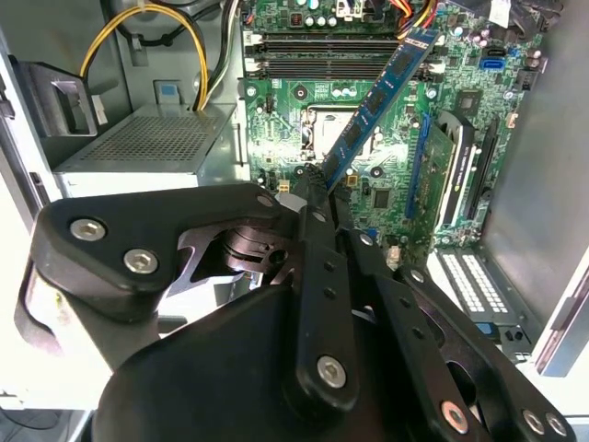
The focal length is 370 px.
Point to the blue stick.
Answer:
(378, 101)

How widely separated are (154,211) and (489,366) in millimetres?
90

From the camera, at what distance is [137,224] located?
0.081 meters

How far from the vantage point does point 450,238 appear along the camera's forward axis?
395 mm

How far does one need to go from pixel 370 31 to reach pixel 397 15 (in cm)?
2.6

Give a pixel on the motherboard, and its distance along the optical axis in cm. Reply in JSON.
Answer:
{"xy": [369, 184], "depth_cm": 36.3}

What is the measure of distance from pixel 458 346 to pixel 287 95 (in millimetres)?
268

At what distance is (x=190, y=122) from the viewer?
289 millimetres

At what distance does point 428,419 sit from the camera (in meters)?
0.063

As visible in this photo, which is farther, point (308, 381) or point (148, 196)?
point (148, 196)

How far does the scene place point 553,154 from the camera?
0.281 meters

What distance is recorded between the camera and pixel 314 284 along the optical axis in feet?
0.279

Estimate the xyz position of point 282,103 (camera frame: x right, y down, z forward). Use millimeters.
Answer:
(-10, -102, 323)

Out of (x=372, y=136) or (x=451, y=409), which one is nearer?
(x=451, y=409)

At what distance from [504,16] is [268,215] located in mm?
205

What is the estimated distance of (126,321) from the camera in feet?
0.234

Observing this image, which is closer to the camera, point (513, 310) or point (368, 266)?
point (368, 266)

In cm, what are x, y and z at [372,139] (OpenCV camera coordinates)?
(7.3, -7.3, 33.5)

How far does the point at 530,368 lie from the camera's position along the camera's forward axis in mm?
277
